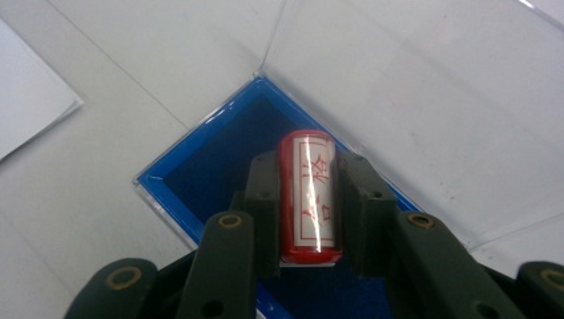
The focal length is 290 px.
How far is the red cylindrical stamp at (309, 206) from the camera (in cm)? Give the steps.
Real size ≈ 4.5 cm
Endpoints: (307, 130), (311, 263)
Size in the image = √((311 − 307)² + (263 − 130)²) = 133 px
Depth = focal length × real size ÷ size in the image = 290 × 4.5 ÷ 133 = 9.8 cm
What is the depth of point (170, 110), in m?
0.16
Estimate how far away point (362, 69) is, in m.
0.18
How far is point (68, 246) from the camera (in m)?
0.14
